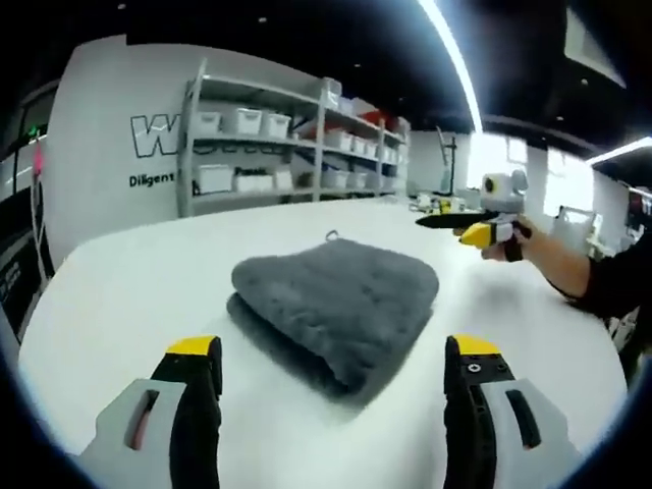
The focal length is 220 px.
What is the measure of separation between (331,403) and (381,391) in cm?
4.2

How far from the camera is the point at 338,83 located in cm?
240.3

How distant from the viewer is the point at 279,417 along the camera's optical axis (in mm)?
114

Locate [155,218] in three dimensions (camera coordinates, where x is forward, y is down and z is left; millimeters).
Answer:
(1728, -268, 1837)

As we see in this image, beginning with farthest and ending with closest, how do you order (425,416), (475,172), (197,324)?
(475,172), (197,324), (425,416)

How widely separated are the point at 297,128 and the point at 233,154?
3.438 ft

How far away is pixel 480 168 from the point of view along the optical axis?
175.51 inches

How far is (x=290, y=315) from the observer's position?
151mm

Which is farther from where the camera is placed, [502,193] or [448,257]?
[448,257]

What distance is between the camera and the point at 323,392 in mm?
140

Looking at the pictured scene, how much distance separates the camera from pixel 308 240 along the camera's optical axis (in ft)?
1.648

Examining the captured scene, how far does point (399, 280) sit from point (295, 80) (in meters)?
3.438

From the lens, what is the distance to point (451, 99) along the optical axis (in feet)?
10.483

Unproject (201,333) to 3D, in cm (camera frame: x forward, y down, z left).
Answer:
(18.2, 9.3, 13.3)

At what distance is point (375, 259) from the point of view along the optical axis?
0.261 m

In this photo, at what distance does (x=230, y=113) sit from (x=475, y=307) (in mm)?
2203

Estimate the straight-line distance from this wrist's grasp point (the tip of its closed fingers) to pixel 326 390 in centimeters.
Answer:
6.7

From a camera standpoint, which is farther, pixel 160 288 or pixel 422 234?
pixel 422 234

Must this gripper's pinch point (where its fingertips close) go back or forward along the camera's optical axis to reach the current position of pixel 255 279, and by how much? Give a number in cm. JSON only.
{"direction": "forward", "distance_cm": 6.4}

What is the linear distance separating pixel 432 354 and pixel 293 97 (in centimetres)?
255.0

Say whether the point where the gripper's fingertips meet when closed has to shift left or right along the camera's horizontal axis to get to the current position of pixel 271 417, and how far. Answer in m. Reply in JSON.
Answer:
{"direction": "left", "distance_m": 0.038}

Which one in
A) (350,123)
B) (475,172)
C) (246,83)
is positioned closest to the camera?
(246,83)

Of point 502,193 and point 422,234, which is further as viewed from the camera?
point 422,234

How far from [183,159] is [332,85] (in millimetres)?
2089

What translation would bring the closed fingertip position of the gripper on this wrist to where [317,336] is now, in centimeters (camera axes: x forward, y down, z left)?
(1.0, 1.1, 0.5)

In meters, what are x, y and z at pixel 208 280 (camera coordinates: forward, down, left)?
(0.287, 0.055, 0.182)

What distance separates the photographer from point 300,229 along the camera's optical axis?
0.592 m
